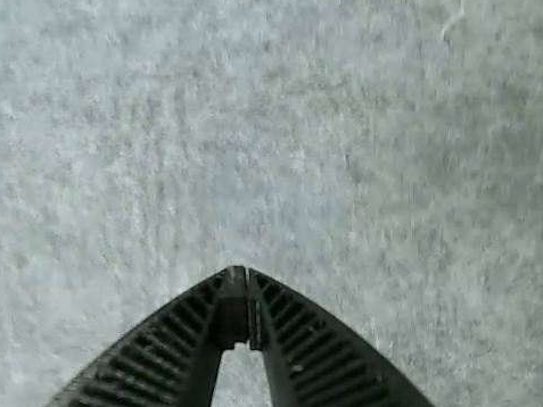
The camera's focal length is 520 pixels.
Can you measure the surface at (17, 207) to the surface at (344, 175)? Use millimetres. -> About 160 millimetres
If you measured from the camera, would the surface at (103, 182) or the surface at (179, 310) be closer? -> The surface at (179, 310)
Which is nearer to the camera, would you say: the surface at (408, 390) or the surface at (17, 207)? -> The surface at (408, 390)
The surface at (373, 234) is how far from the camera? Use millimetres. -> About 228 millimetres
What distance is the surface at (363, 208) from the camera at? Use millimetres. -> About 228 millimetres
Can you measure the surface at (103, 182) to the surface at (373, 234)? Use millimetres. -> About 129 millimetres
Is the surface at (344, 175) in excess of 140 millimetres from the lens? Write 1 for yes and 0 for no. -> 1
